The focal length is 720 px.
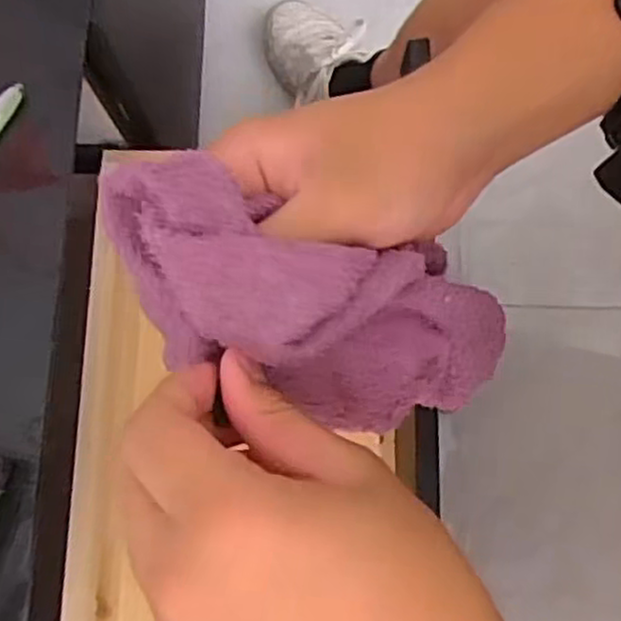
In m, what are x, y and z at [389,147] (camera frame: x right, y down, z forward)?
(0.026, -0.053, 0.239)

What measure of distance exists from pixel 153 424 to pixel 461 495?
615mm

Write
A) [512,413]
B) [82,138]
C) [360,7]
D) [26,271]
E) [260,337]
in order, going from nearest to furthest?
[260,337], [82,138], [26,271], [512,413], [360,7]

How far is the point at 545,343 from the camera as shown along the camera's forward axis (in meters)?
0.793

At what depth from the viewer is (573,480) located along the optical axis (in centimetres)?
75.4

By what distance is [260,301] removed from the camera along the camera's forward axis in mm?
219

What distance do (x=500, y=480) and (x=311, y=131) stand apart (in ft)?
1.974

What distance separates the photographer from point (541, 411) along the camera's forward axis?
2.546 ft

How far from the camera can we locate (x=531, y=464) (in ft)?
2.495

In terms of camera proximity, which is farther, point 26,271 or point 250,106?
point 250,106

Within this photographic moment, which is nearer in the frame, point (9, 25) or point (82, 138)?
point (82, 138)

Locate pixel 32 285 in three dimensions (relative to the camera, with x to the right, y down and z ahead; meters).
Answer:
(-0.258, -0.022, 0.698)

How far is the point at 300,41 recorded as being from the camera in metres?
0.813

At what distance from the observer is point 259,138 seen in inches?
9.99

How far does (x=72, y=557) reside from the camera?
0.571 m

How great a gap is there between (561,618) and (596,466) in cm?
16.4

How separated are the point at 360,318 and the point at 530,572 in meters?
0.611

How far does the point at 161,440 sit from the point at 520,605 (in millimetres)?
653

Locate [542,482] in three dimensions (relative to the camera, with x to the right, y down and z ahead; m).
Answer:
(0.251, 0.187, 0.756)

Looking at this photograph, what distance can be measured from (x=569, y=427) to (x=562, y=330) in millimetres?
109

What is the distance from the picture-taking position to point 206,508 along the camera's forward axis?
0.176 metres

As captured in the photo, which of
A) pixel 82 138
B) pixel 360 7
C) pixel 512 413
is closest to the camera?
pixel 82 138

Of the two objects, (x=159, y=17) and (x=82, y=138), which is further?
(x=159, y=17)
